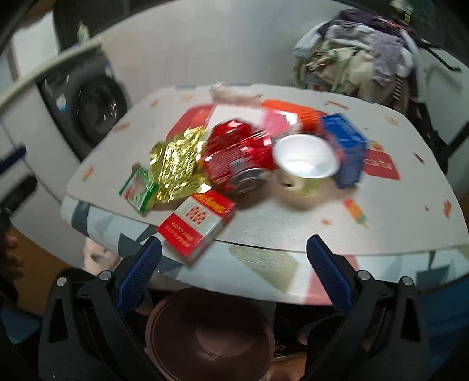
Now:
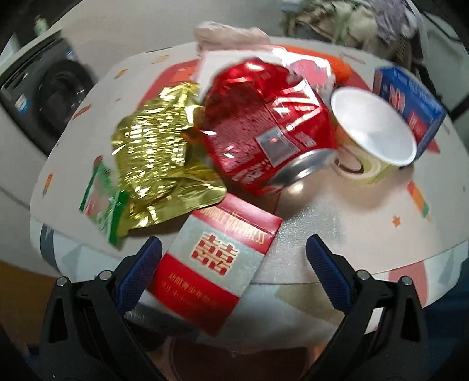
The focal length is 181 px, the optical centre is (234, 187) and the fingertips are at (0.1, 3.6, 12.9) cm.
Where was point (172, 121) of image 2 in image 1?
[189, 149]
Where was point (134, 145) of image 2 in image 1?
[166, 159]
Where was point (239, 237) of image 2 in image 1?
[210, 209]
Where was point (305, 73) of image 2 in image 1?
[275, 124]
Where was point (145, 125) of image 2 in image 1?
[173, 149]
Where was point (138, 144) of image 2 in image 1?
[168, 159]
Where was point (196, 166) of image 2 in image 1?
[198, 174]
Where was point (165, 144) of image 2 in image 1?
[183, 161]
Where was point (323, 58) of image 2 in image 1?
[293, 111]
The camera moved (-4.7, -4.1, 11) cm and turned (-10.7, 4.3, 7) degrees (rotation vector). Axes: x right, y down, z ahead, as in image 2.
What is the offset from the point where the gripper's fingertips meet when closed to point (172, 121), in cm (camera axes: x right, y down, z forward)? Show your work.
In image 1: (189, 149)
Lens distortion: small
Without the rotation = (189, 149) rotated by (10.7, -4.3, -7) degrees = (164, 118)
Parallax in x = 164 - 172 = -8 px, too small to triangulate
Depth by eye ~ 14.4 cm
Right of the camera ~ -5.4 cm
Down from the camera ~ -5.8 cm
Offset = (right, down, depth) - fingertips = (-5.4, -5.8, 14.4) - (0.1, 3.6, 12.9) = (-5.5, -9.4, 1.5) cm
Between the fingers? no
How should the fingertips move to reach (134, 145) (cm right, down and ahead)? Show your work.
In image 1: (166, 159)
Lens distortion: too large to triangulate
Depth by eye ~ 14.1 cm
Right of the camera ~ -8.9 cm
Down from the camera ~ -3.8 cm
Offset = (right, down, depth) - fingertips = (-8.9, -3.8, 14.1) - (0.1, 3.6, 12.9) = (-9.0, -7.4, 1.2) cm
Between the fingers? no
